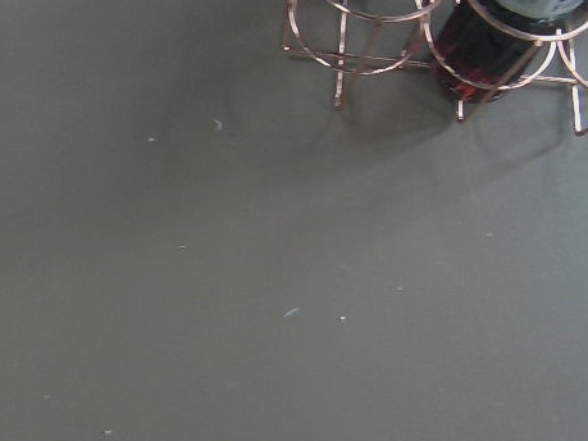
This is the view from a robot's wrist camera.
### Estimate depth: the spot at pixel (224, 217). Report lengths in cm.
39.2 cm

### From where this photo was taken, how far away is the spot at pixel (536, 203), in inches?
16.4 in

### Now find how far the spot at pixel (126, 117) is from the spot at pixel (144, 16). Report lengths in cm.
7.9 cm

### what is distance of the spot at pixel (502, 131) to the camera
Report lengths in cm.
42.8 cm

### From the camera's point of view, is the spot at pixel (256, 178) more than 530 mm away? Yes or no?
No

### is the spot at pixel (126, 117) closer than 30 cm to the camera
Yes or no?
No

